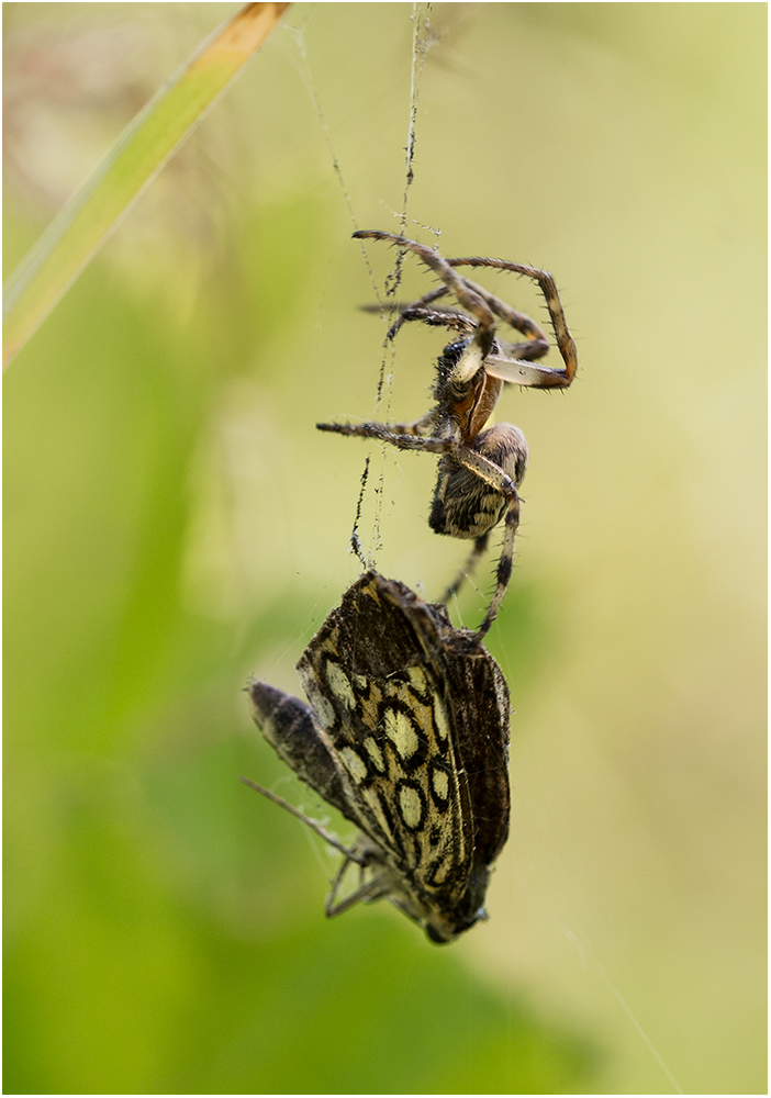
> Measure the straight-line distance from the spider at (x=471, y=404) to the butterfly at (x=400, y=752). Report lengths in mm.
20
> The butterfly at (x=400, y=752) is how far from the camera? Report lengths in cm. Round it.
5
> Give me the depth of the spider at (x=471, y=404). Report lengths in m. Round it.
0.06
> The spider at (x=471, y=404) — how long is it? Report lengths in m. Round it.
0.02
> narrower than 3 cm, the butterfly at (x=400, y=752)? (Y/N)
Y
